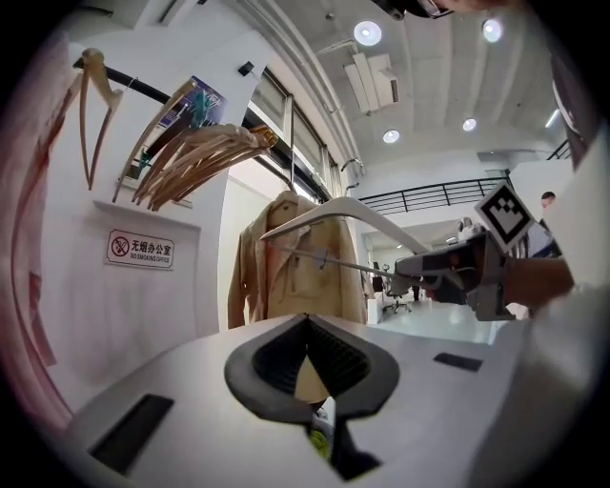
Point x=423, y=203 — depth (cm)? ~344.2 cm
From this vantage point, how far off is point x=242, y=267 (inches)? ~22.7 in
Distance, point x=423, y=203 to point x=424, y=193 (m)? ~0.309 m
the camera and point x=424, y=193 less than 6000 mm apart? yes
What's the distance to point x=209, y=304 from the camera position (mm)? ~524 mm
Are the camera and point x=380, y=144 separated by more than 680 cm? no
